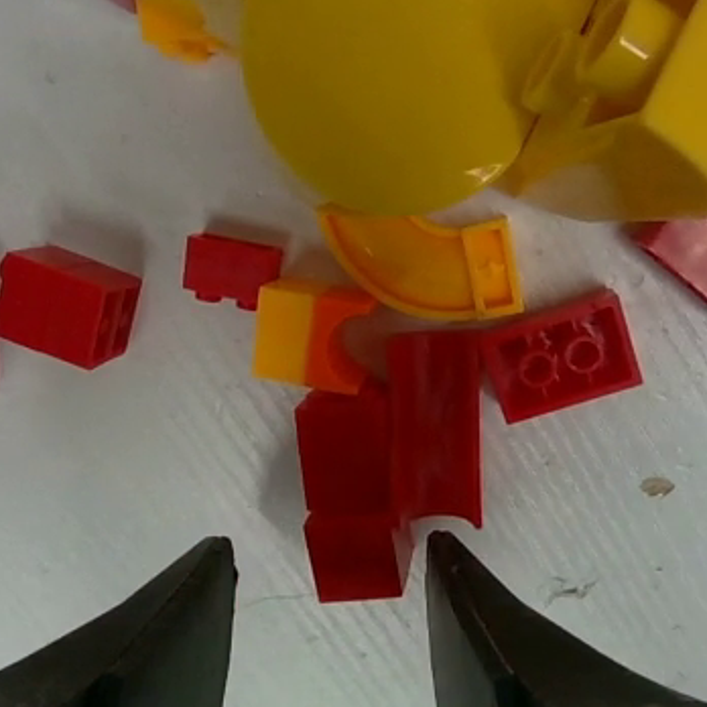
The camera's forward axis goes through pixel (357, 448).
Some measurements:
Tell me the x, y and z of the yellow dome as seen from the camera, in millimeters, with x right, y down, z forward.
[5, -47, 99]
